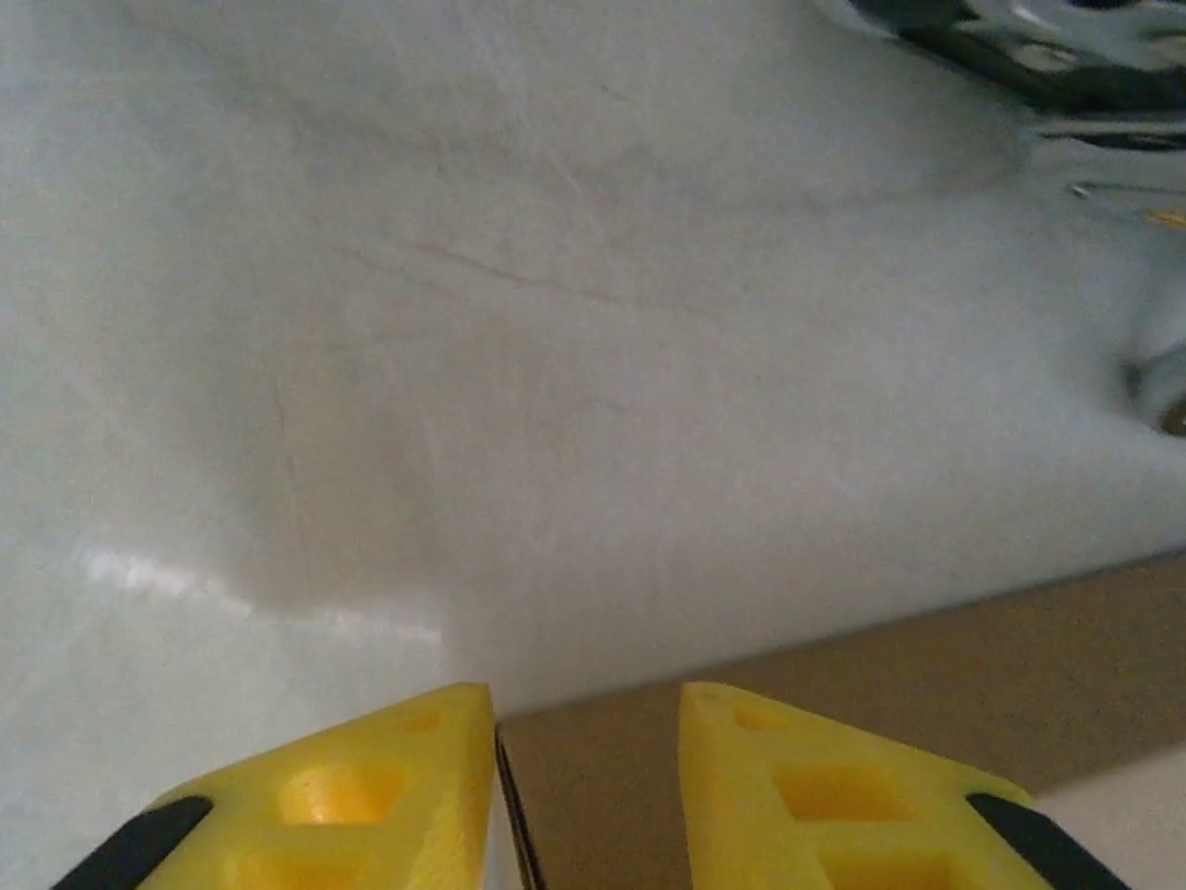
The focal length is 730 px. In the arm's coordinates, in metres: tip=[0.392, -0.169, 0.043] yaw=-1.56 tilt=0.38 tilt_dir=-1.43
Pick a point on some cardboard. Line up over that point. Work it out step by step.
Cardboard: pixel (1047, 686)
Going straight down, the gripper lands at: (530, 618)
Offset right in the picture ≈ 0.091 m
Offset up in the picture ≈ -0.024 m
Picture right, in the arm's axes = (cos(yaw), sin(yaw)) = (cos(-1.56), sin(-1.56)) = (0.011, -1.000)
Picture up, in the arm's axes = (-sin(yaw), cos(yaw)) = (1.000, 0.011)
Move = offset right × picture right + offset up × picture up = 0.091 × (0.011, -1.000) + (-0.024) × (1.000, 0.011) = (-0.023, -0.091) m
New position = tip + move = (0.392, -0.169) + (-0.023, -0.091) = (0.369, -0.260) m
Distance to move = √((-0.023)² + (-0.091)²) = 0.094 m
Lined up already (within 0.02 m)? 0.094 ≥ 0.02, so no
